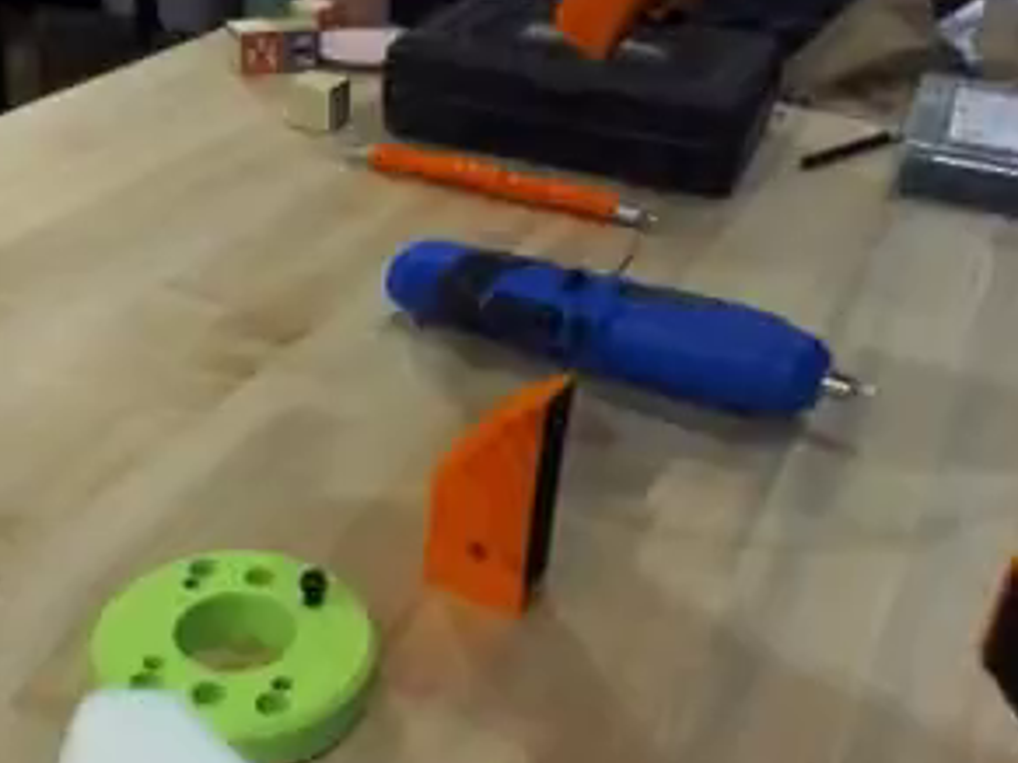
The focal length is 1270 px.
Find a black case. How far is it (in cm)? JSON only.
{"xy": [652, 117], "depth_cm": 76.6}
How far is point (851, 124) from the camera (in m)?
0.914
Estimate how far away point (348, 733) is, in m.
0.395
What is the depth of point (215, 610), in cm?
41.5
